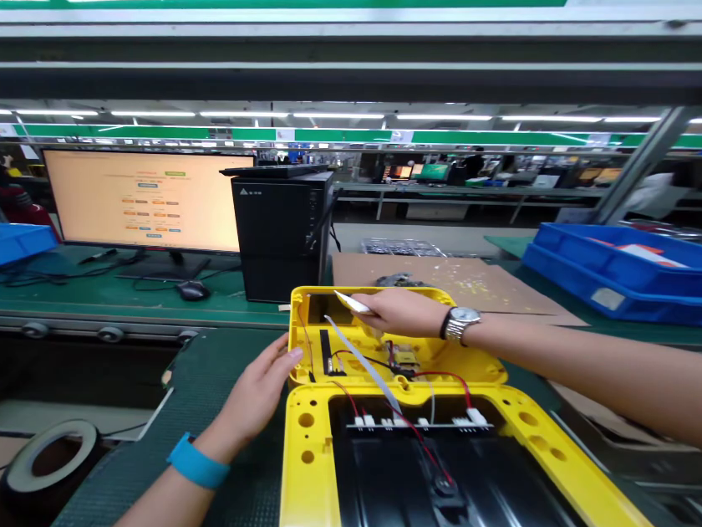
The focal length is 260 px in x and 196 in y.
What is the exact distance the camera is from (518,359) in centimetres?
29.6

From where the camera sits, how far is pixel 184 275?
67.2 cm

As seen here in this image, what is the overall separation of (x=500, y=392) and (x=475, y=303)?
41.0 cm

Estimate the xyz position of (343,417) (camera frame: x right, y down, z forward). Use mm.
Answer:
(-9, 197, 264)

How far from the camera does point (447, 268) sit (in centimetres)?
86.9

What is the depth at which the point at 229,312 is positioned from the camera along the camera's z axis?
0.550 m

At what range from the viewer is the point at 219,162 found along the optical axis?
1.823ft

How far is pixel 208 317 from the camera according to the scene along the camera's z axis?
529 mm

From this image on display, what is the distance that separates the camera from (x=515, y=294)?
734 mm

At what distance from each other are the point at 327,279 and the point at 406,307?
400mm

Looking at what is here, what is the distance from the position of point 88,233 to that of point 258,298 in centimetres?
54.4

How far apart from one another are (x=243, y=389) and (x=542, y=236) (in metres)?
0.980

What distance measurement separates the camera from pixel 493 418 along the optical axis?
1.049 ft

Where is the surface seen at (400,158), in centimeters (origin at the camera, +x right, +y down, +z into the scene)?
(75.1, -221.4, 426.7)

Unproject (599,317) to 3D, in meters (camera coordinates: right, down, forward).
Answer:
(0.551, 0.159, 0.705)

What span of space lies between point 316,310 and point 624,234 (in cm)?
100.4

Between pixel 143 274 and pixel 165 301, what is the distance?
0.650 ft

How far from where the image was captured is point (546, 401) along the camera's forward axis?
1.471 feet
